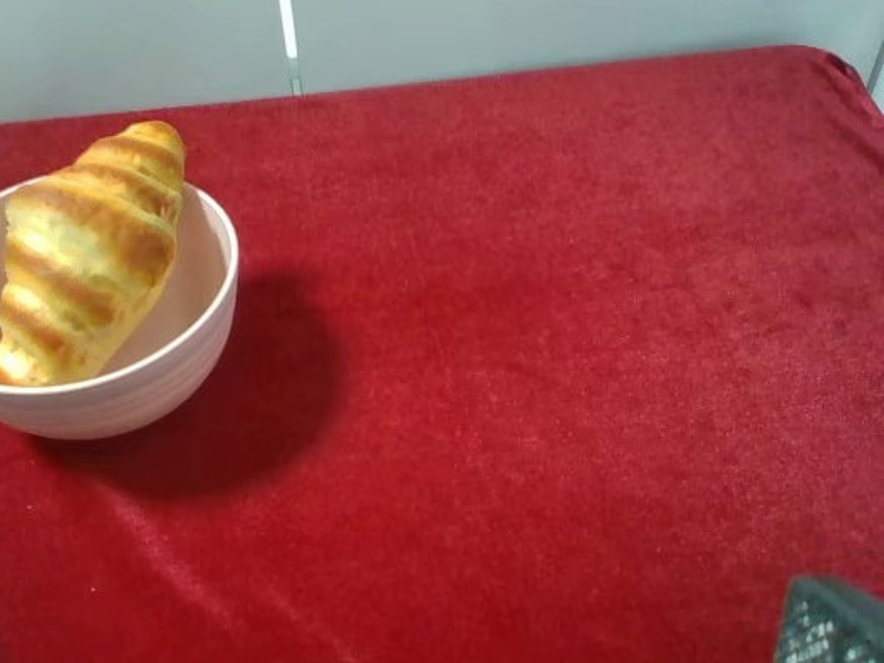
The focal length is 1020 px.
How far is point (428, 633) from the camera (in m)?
0.41
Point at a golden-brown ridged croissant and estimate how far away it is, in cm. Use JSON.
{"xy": [91, 229], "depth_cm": 44.5}
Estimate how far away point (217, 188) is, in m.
0.61
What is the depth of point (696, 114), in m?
0.64
